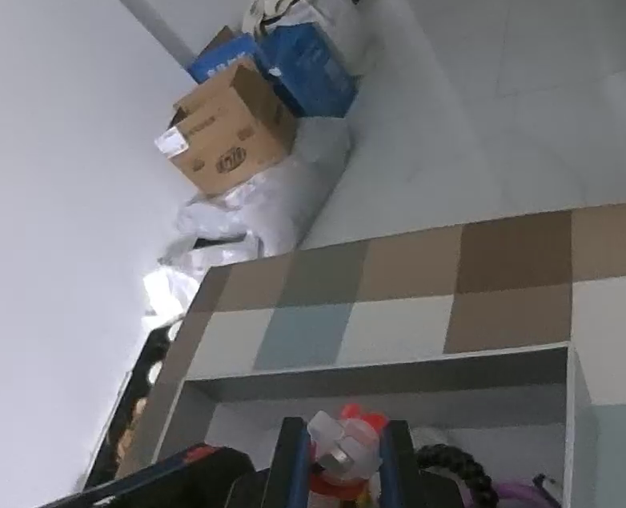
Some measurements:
the point at 66,265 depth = 101.0 centimeters
the point at 395,485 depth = 8.6 centimeters
the point at 374,40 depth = 156.9 centimeters
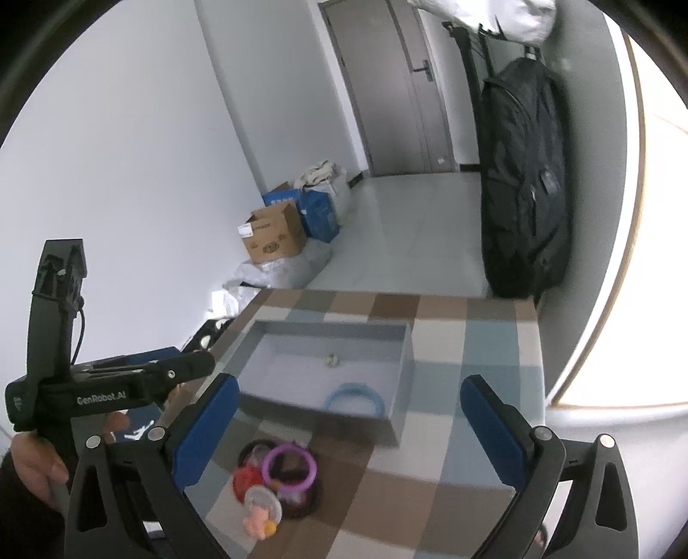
the point at 539,281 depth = 37.4 centimeters
the point at 536,333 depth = 24.4 centimeters
the point at 406,376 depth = 22.3 centimeters
